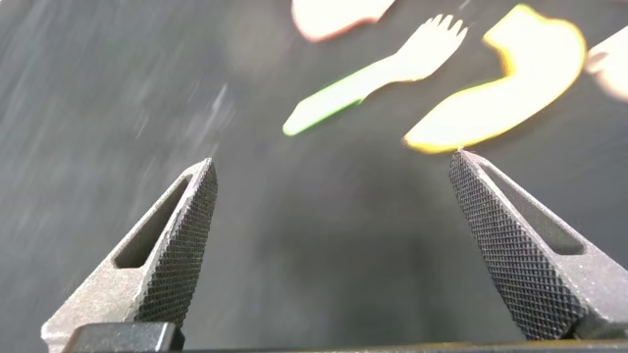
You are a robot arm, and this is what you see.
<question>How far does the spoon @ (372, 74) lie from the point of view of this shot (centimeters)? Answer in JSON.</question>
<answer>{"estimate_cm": 28.6}</answer>
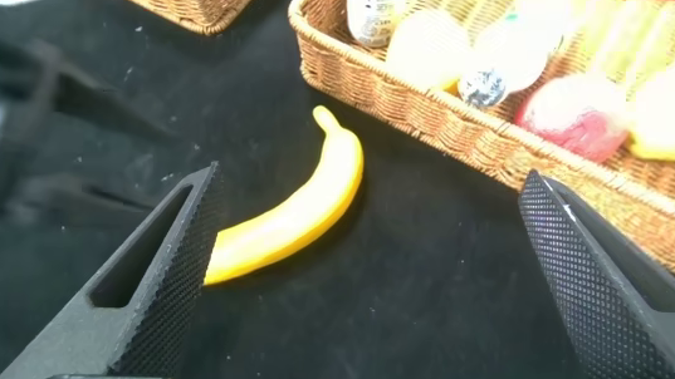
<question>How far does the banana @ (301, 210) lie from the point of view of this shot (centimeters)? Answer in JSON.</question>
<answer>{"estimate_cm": 29.5}</answer>
